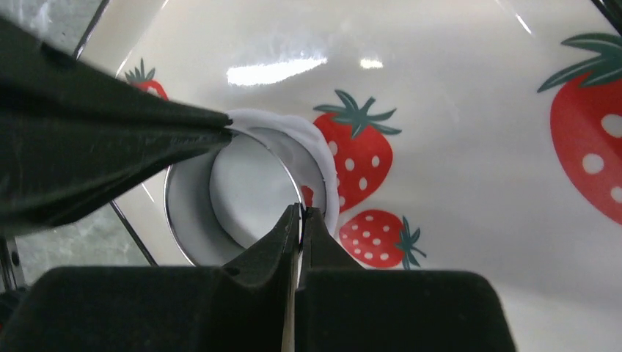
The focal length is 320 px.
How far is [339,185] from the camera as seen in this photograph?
0.165 m

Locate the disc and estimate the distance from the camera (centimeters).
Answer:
(250,191), 18.0 centimeters

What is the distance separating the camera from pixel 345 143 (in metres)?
0.160

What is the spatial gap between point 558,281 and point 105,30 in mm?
292

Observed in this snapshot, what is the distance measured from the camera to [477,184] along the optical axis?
14.1cm

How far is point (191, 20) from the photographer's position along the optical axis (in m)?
0.180

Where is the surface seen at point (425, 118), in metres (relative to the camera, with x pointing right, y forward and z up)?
(0.049, 0.144, 0.025)

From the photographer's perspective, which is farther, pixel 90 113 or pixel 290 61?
pixel 290 61

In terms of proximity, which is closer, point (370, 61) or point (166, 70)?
point (370, 61)

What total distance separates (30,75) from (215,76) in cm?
11.2

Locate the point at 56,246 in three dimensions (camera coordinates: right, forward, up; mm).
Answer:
(-241, 291, -66)

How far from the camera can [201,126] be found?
0.134 metres

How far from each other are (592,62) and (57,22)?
31.6 centimetres

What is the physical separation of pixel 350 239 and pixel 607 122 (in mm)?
119

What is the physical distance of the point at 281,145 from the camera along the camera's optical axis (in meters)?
0.165

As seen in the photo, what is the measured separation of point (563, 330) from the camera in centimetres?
14.1

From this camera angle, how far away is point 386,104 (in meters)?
0.149

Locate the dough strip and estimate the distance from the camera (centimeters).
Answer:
(323,150), 16.5 centimeters

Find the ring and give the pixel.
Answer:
(185, 213)

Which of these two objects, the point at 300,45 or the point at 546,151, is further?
the point at 300,45
